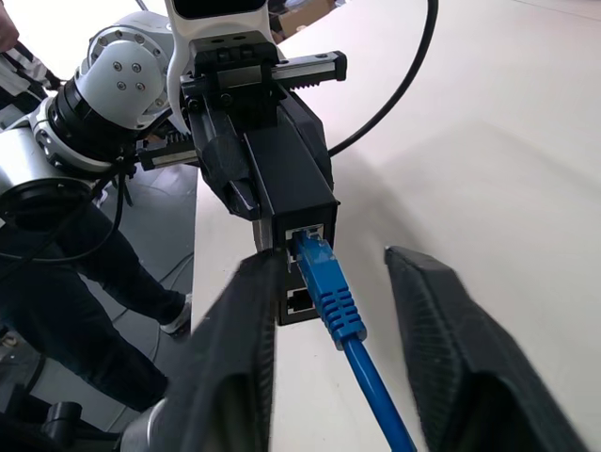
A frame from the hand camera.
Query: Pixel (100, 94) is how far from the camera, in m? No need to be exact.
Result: Approx. 0.22 meters.
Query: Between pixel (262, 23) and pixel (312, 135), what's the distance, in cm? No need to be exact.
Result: Approx. 6 centimeters.
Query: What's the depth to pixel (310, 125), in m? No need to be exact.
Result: Approx. 0.15 meters.
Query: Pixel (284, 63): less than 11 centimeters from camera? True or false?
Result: False.
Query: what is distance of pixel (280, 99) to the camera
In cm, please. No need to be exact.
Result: Approx. 16 centimeters.
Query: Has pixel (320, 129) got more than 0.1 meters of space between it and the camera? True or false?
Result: True.
